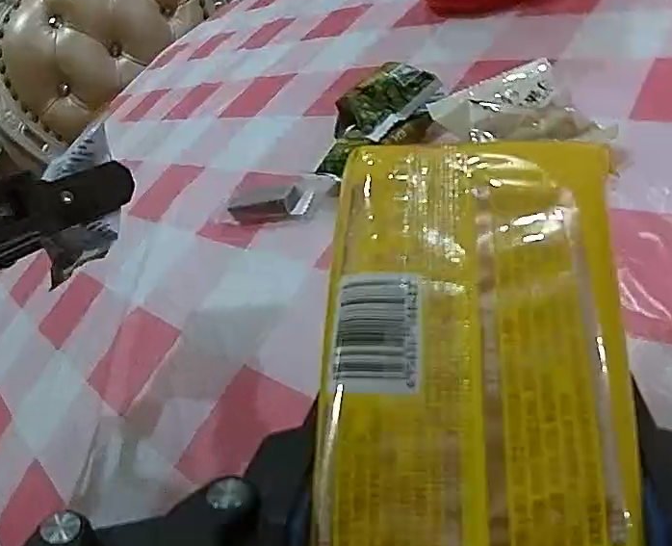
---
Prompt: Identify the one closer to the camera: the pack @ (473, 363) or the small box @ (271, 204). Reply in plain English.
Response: The pack is nearer.

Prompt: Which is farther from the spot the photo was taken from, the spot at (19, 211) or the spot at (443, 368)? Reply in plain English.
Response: Looks like the spot at (19, 211).

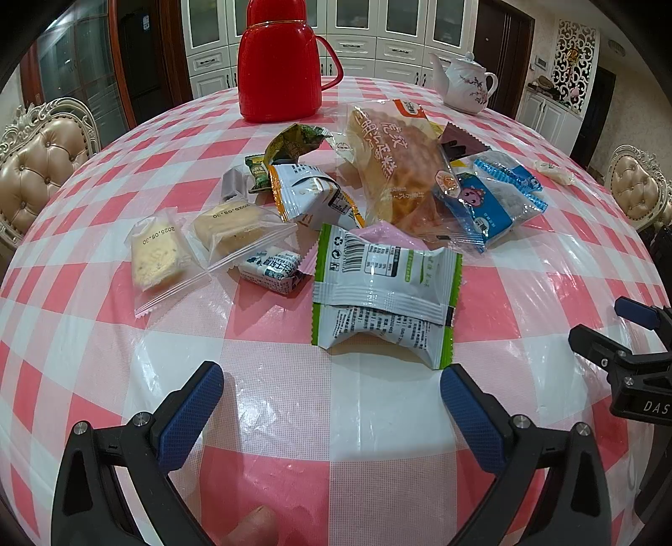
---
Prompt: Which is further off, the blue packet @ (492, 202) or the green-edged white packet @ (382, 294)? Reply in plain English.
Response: The more distant is the blue packet.

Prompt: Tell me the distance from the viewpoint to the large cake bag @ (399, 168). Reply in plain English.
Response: Roughly 5.4 in.

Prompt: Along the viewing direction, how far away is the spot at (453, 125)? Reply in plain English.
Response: Estimated at 5.4 in.

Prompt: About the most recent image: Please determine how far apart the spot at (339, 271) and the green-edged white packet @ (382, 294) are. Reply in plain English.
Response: Just about 0.9 in.

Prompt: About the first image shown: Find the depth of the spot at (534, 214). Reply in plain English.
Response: 4.2 in, roughly.

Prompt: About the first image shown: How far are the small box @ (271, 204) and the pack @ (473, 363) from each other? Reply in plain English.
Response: It's about 9.3 in.

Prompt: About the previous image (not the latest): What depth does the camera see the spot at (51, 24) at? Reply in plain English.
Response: 37.6 in or so.

